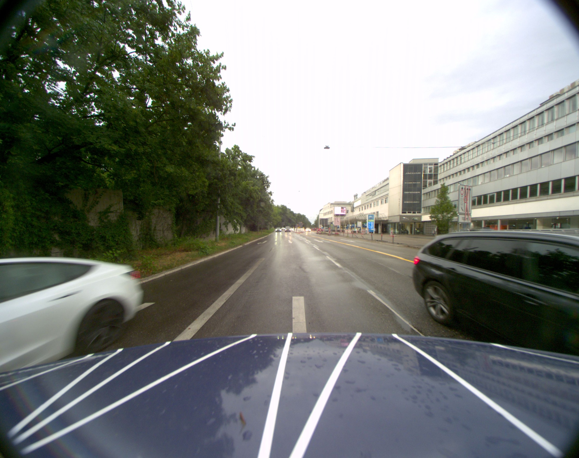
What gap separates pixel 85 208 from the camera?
8.05 meters

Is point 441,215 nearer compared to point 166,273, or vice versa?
point 166,273

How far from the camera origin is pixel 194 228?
17944mm

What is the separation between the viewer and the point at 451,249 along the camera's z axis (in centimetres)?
313

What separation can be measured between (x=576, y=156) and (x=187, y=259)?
1482 inches

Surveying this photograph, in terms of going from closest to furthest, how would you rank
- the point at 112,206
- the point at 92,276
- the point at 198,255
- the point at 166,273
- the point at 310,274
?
the point at 92,276, the point at 310,274, the point at 166,273, the point at 112,206, the point at 198,255

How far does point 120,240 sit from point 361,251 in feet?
41.4

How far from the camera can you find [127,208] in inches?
451

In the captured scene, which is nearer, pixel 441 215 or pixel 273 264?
pixel 273 264

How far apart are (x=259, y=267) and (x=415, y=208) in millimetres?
56598

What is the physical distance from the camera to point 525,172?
86.4 ft

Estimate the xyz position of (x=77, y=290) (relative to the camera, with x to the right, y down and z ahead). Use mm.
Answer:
(-2897, 801, 2761)

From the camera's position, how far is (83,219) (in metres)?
7.93

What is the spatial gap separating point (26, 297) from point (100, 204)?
7.52 m

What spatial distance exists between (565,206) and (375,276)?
1214 inches

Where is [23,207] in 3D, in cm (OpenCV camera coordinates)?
(-791, -70, 601)

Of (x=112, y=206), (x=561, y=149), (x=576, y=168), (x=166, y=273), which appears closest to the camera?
(x=166, y=273)

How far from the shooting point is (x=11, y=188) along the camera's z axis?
5852 mm

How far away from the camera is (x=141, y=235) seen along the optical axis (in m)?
12.3

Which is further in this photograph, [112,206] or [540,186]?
[540,186]

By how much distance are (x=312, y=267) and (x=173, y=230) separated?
1017 centimetres

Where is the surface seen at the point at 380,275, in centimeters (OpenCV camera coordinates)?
(307, 150, 698)

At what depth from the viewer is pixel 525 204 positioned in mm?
26126
